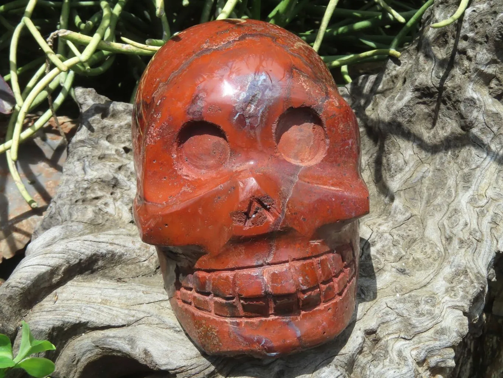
Can you tell how far the skull teeth is from the camera? Roughly is fine. 35 centimeters
At what distance from the camera does the skull eye socket seen at column 300, row 136 appear? Roughly is fine. 36 centimeters
From the camera, how far is the carved stone skull seen at column 248, row 188? Roughly is fine. 34 centimeters
Compare the green leaf seen at column 24, row 342 with pixel column 416, row 284: which one is closer to the camera? The green leaf seen at column 24, row 342
Tell me the distance from the viewpoint to pixel column 97, row 224. Roughly is fine. 46 centimeters
Pixel column 456, row 93: less than 34 centimeters from camera? No
